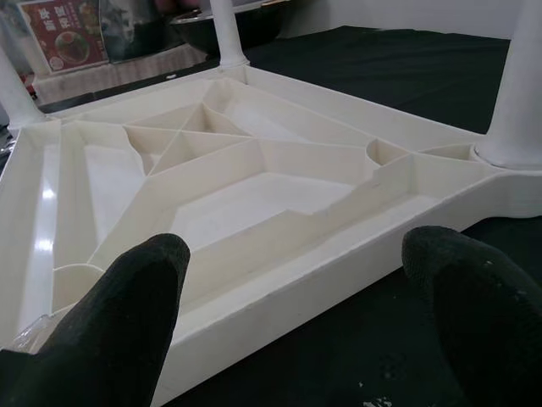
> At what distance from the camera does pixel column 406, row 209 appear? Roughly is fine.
10 inches
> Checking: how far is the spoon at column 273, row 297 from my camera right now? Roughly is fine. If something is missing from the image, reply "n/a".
n/a
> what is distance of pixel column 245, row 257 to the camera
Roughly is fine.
8 inches
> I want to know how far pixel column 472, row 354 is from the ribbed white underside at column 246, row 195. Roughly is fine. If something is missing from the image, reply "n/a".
9 inches
